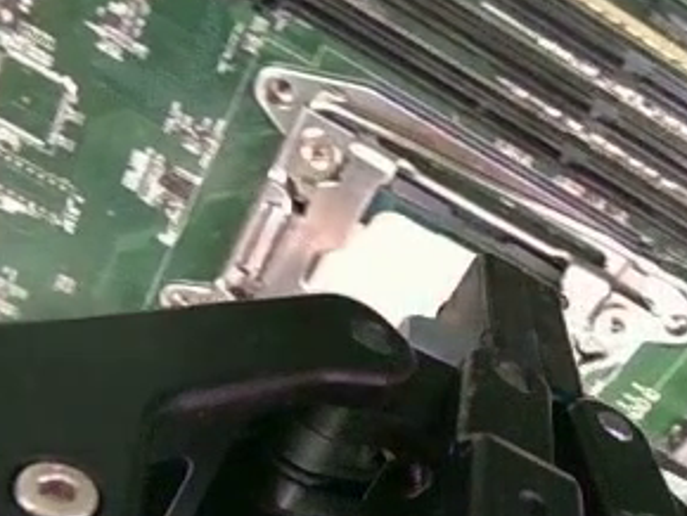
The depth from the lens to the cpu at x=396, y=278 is 20 cm.
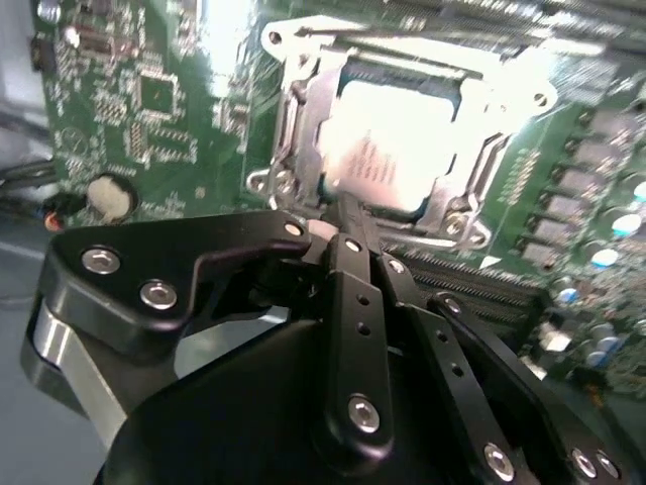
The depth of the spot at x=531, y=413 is 9 cm.
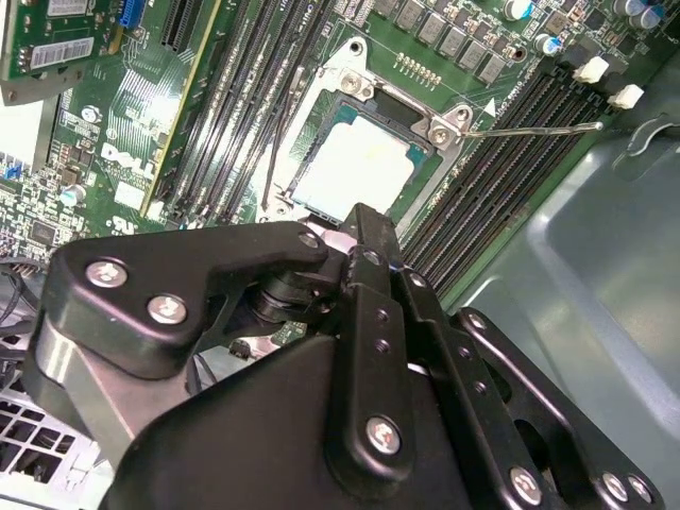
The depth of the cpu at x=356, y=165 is 20 cm.
